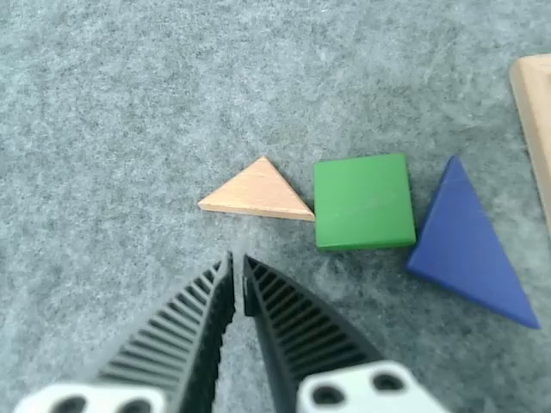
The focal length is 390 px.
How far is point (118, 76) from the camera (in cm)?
20.1
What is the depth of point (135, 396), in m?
0.071
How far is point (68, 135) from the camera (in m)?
0.197
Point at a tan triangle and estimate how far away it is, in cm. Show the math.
Location: (256, 192)
Edges: (256, 215), (261, 157)
Size in pixels = sqrt((261 - 256)**2 + (215 - 157)**2) = 58 px
Physical size ~ 2.7 cm
Distance = focal length * physical size / size in pixels = 390 * 2.7 / 58 = 18.2 cm
